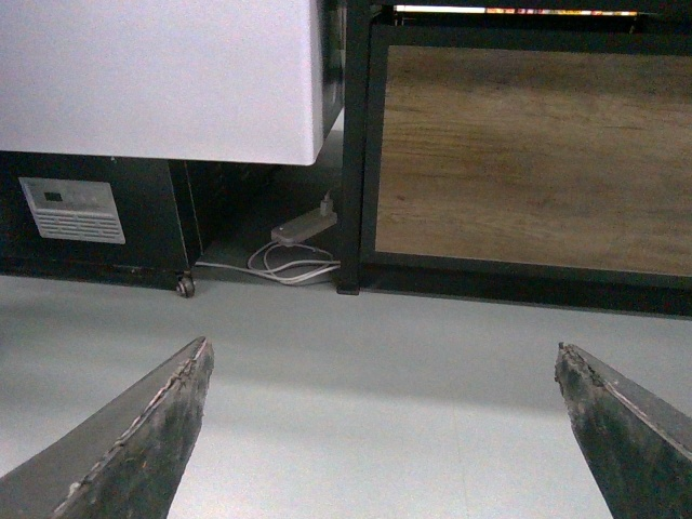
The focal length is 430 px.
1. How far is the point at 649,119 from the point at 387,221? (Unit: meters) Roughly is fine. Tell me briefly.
The real-world distance between the point at 649,119 and the point at 387,221 is approximately 0.51 m.
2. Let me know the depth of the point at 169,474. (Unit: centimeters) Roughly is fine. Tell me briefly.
The depth of the point at 169,474 is 8 cm.
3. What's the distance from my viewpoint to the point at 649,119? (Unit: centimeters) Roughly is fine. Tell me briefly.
Measured from the camera, the point at 649,119 is 77 cm away.
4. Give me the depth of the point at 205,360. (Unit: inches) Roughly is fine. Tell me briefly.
The distance between the lens and the point at 205,360 is 4 in.
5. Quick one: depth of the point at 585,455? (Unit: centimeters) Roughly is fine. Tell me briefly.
The range from the camera to the point at 585,455 is 9 cm.
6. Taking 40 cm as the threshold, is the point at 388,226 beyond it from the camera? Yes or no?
yes
